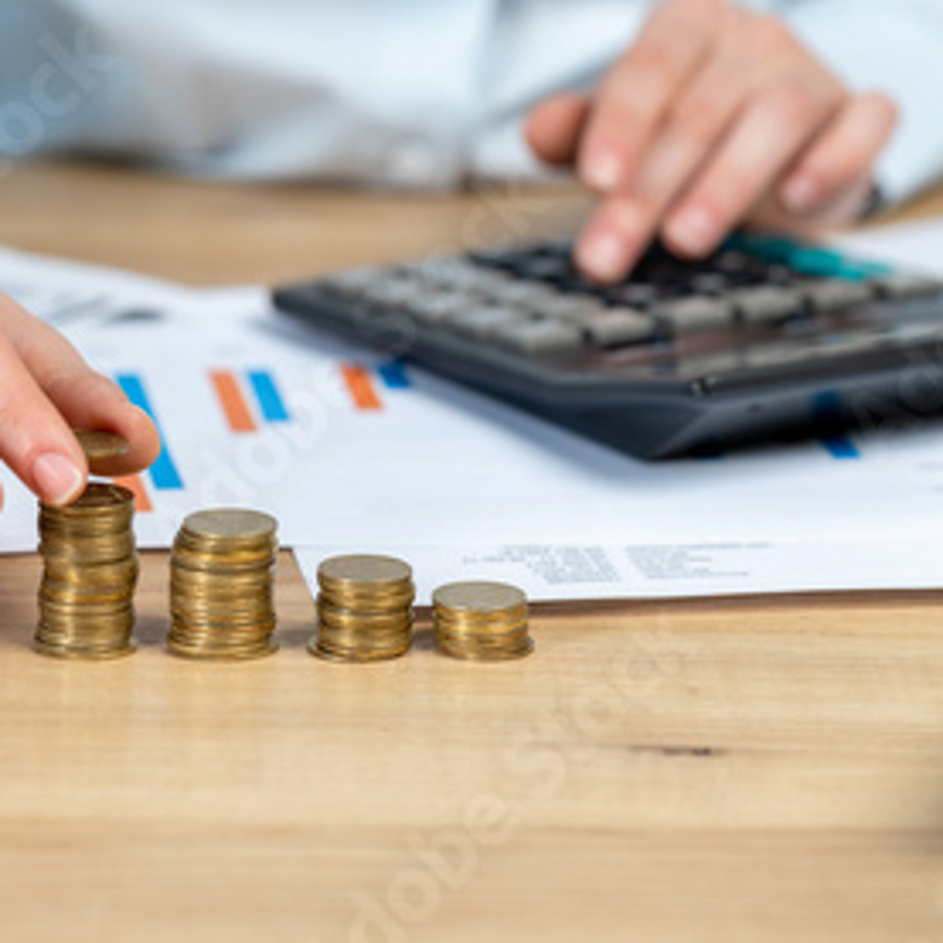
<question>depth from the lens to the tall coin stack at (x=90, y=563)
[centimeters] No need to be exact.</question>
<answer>53</answer>
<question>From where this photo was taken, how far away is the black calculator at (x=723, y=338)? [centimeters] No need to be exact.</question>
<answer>65</answer>
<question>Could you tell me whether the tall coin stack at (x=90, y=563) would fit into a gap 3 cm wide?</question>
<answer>yes</answer>
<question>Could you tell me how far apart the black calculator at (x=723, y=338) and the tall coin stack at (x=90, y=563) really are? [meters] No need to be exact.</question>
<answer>0.18</answer>
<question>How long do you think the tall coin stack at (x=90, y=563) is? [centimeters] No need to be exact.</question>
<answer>4</answer>
